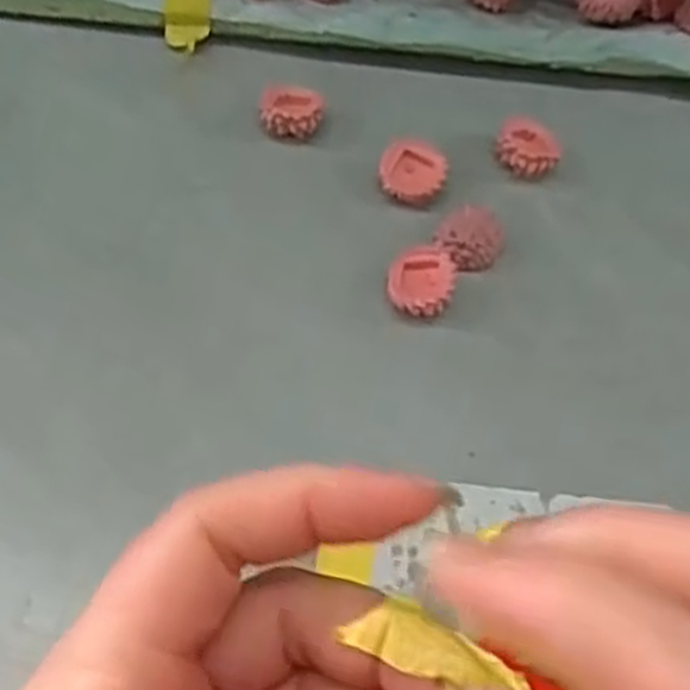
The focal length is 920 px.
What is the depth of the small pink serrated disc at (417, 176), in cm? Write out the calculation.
Edges: (377, 171), (448, 171)
Real size ≈ 2.2 cm
Size in pixels = 448 − 377 = 71 px
Distance from the camera = focal length × real size ÷ size in pixels = 920 × 2.2 ÷ 71 = 28.5 cm
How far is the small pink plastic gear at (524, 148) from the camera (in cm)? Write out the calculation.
Edges: (494, 149), (561, 149)
Real size ≈ 2.1 cm
Size in pixels = 561 − 494 = 67 px
Distance from the camera = focal length × real size ÷ size in pixels = 920 × 2.1 ÷ 67 = 28.8 cm
